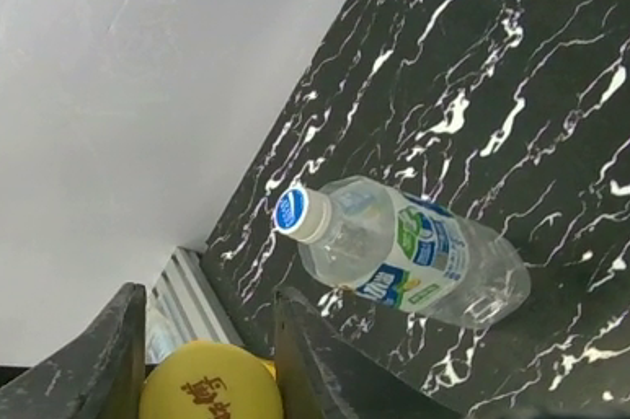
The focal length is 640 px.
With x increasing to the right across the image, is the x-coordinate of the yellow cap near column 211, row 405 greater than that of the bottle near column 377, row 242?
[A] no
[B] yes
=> [A]
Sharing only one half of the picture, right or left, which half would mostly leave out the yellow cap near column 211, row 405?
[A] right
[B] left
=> [A]
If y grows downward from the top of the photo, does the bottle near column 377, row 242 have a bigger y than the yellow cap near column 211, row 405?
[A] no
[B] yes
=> [A]
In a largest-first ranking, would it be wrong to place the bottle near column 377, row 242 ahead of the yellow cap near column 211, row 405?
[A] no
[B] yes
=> [A]
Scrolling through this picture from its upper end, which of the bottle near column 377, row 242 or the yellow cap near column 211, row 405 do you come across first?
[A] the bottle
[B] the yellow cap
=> [A]
